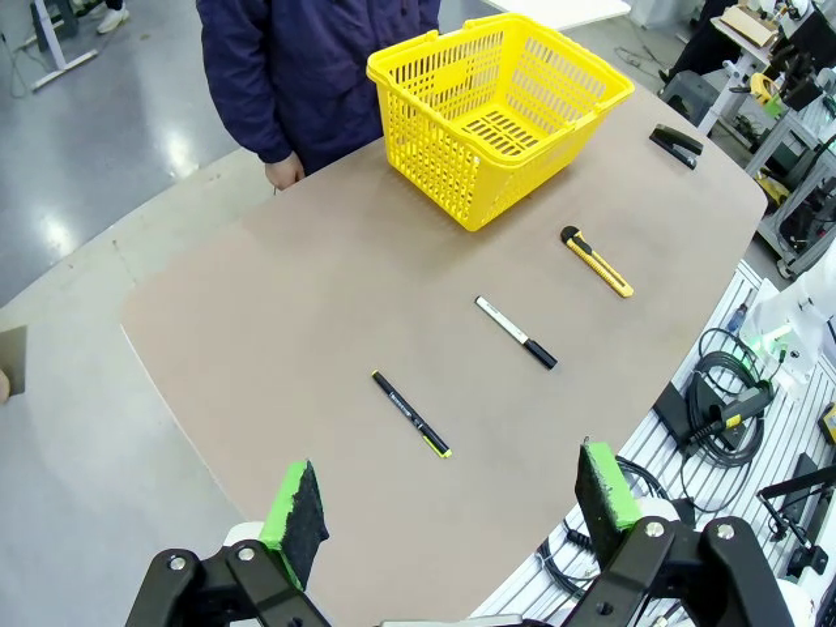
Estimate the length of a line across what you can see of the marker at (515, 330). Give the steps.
Actual size: about 13.8 cm
Endpoints: (478, 297), (554, 366)
Apparent size = sqrt((554 - 478)^2 + (366 - 297)^2) = 103 px
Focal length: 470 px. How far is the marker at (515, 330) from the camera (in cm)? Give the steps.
Distance from the camera = focal length * actual size / apparent size = 470 * 13.8 / 103 = 63.0 cm
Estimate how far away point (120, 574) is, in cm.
107.2
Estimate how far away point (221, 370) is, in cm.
54.6
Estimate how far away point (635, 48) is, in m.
2.927
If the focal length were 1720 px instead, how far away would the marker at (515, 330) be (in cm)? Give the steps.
Distance from the camera = focal length * actual size / apparent size = 1720 * 13.8 / 103 = 230.4 cm
